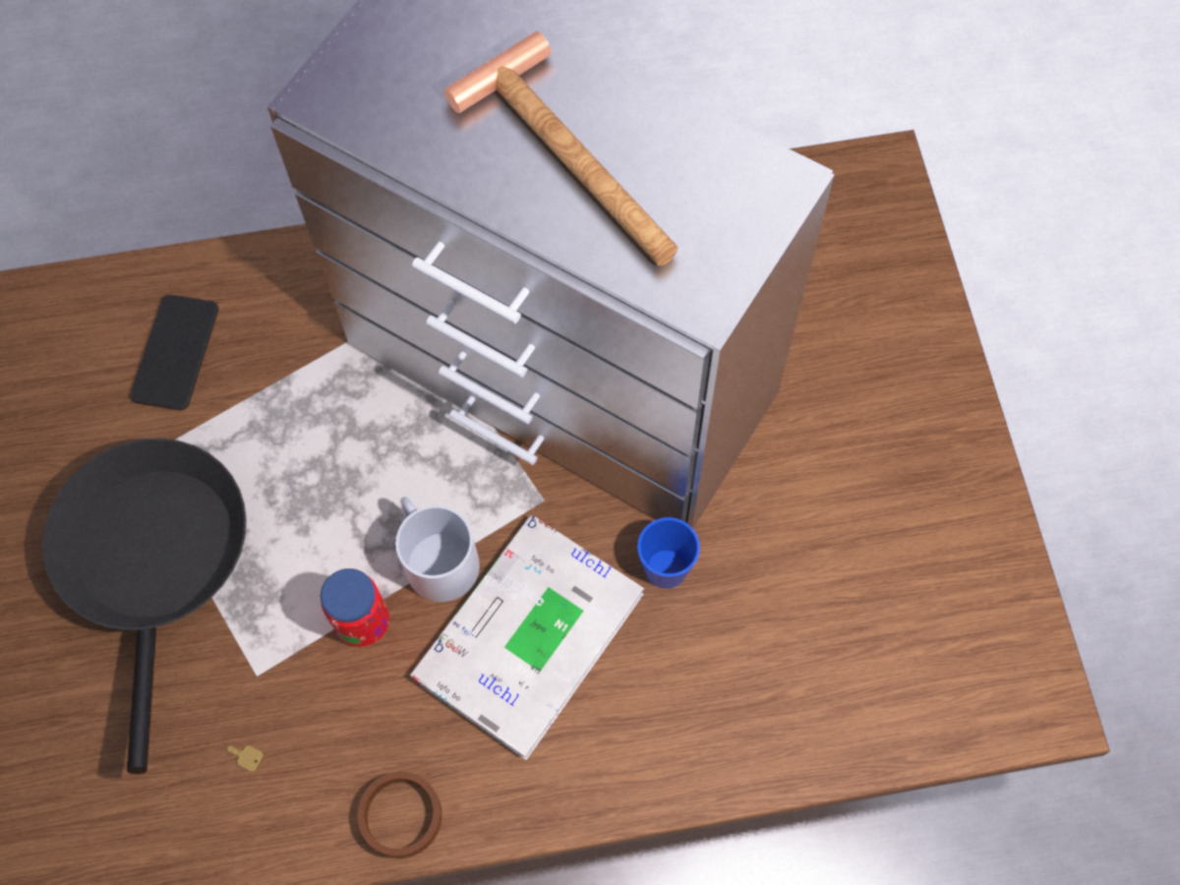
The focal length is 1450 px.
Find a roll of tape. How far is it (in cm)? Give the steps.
Pixel: (375, 791)
Edge pixels: (370, 785), (429, 844)
Size in the image = √((429 - 370)² + (844 - 785)²) = 83 px
Physical size ≈ 9.4 cm
Distance = focal length · physical size / size in the image = 1450 · 9.4 / 83 = 164.2 cm
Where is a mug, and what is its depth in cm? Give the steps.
Pixel: (437, 552)
Edge pixels: (437, 505), (437, 601)
Size in the image = 601 - 505 = 96 px
Physical size ≈ 11.2 cm
Distance = focal length · physical size / size in the image = 1450 · 11.2 / 96 = 169.2 cm
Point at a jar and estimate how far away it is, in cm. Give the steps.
Pixel: (354, 607)
Edge pixels: (328, 620), (379, 594)
Size in the image = √((379 - 328)² + (620 - 594)²) = 57 px
Physical size ≈ 6.2 cm
Distance = focal length · physical size / size in the image = 1450 · 6.2 / 57 = 157.7 cm
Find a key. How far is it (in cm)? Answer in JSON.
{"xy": [248, 757], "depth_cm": 164.3}
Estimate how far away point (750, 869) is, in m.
2.260
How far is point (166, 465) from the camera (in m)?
1.775
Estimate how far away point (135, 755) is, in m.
1.575
